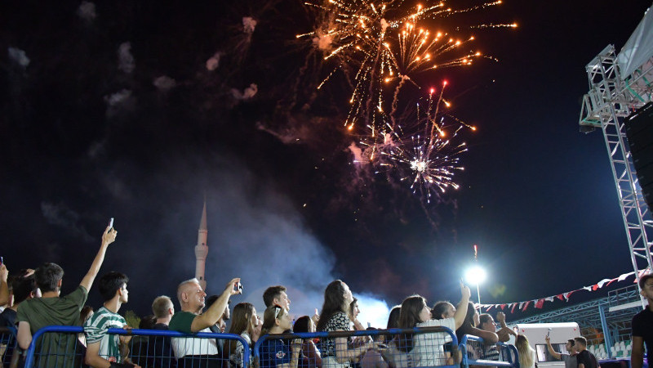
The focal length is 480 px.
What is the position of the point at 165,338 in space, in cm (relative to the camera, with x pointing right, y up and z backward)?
(-141, -136, -425)

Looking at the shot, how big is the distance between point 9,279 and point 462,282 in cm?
487

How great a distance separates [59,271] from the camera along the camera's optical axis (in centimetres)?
436

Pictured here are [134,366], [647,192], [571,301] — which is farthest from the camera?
[571,301]

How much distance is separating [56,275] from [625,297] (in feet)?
76.9

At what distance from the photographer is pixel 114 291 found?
4.23m

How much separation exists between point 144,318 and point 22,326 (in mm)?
2115

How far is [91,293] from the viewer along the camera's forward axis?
37.7m

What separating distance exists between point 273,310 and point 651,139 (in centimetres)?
856

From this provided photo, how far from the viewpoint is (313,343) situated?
4641mm

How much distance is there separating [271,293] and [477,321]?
257cm

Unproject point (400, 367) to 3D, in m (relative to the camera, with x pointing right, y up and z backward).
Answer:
(0.71, -1.76, -4.65)

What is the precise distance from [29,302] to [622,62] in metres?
13.4

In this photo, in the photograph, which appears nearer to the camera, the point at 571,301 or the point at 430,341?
the point at 430,341

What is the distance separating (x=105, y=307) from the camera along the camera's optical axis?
4133 millimetres

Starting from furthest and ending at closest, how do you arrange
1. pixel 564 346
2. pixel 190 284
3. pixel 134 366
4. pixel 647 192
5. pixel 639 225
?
pixel 564 346 → pixel 639 225 → pixel 647 192 → pixel 190 284 → pixel 134 366

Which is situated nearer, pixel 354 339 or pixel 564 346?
pixel 354 339

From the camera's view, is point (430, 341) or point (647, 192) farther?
point (647, 192)

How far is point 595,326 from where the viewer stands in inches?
1046

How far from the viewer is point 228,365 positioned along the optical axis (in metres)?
4.17

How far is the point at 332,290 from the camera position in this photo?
4965 millimetres

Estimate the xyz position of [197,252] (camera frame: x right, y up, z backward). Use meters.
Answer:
(-11.13, -5.86, -41.72)

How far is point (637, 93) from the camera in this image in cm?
1197
